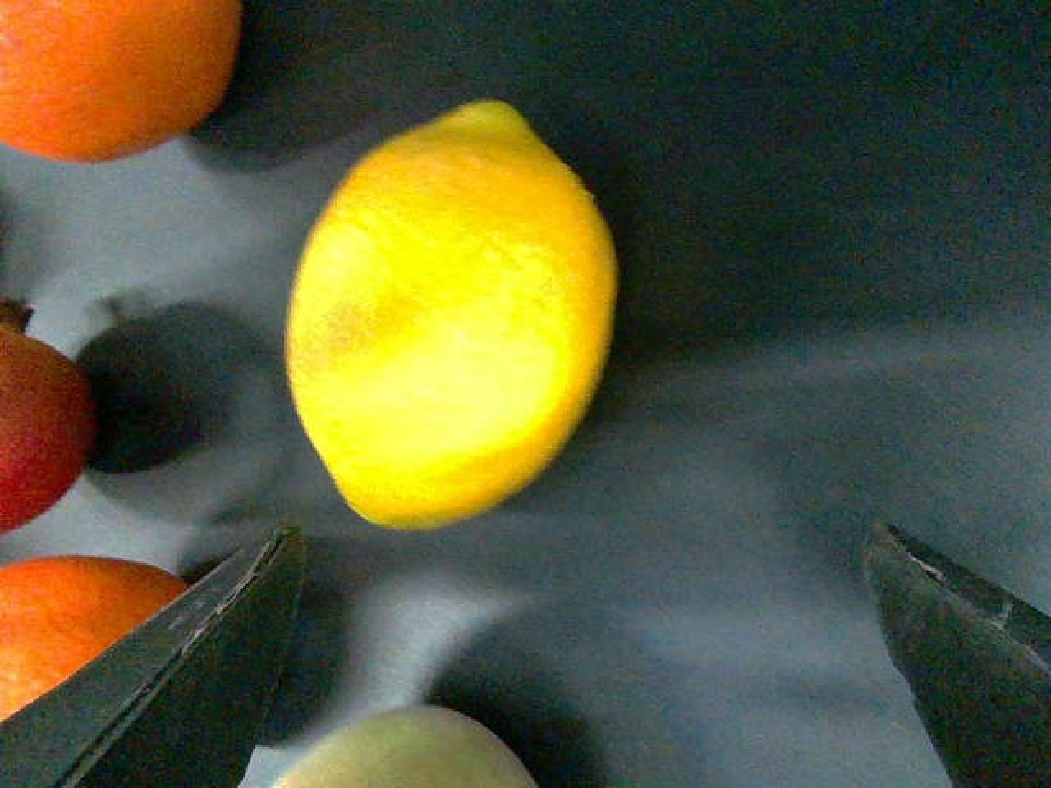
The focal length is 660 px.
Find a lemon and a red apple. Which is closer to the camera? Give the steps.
Lemon: pixel (452, 312), depth: about 11.3 cm
Red apple: pixel (33, 419), depth: about 18.8 cm
Compare the depths: 11.3 < 18.8
Closer: lemon
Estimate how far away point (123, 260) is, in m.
0.240
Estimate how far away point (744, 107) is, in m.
0.141
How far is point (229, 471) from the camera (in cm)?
21.9
